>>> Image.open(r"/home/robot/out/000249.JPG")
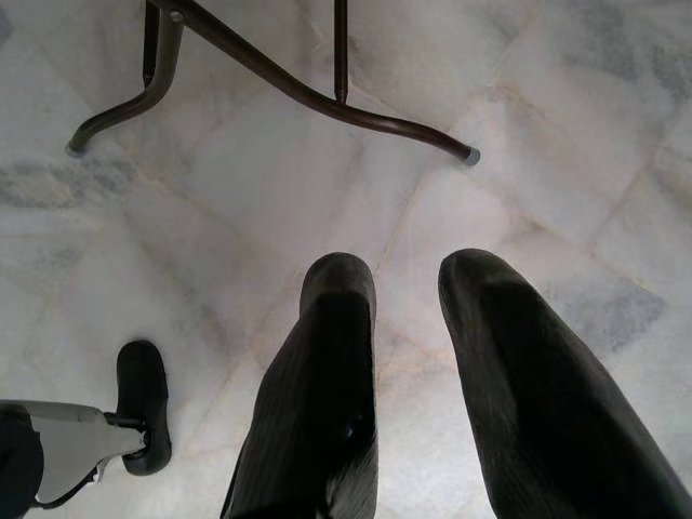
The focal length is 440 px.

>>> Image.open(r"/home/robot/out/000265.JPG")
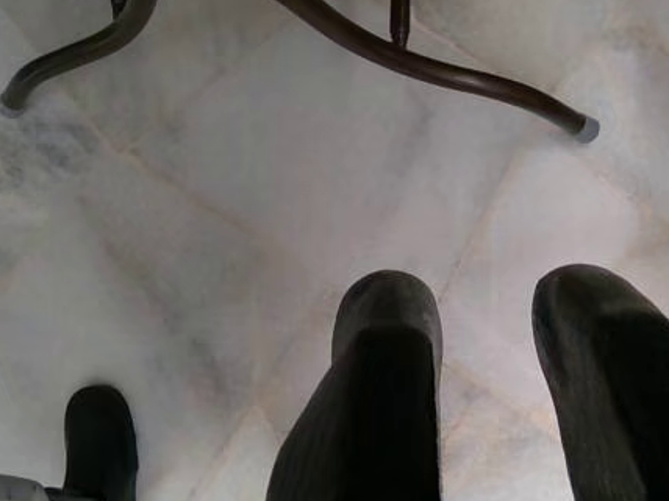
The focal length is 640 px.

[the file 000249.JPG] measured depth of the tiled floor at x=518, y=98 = 68.0 centimetres.
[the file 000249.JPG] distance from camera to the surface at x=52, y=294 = 68.6 centimetres.
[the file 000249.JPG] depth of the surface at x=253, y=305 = 67.0 centimetres.
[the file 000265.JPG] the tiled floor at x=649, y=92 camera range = 64.9 centimetres.
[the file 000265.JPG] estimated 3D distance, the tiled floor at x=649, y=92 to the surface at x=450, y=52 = 21.7 centimetres.
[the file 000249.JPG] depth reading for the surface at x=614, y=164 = 66.9 centimetres.
